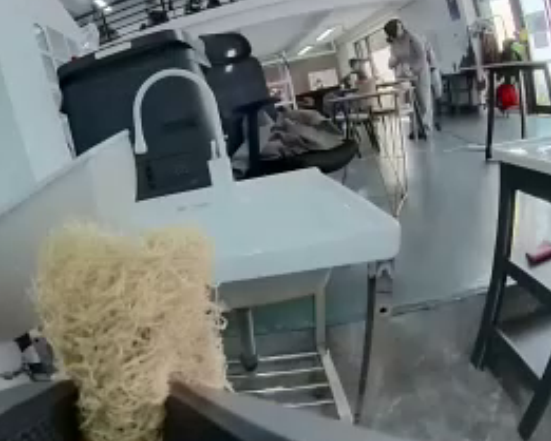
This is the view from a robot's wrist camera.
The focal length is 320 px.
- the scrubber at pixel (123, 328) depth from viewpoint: 86 mm.
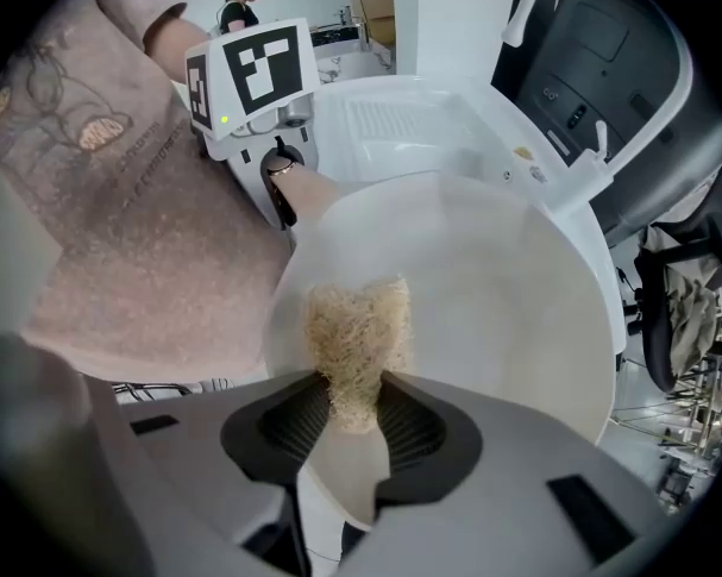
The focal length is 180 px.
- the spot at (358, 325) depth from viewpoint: 89 mm.
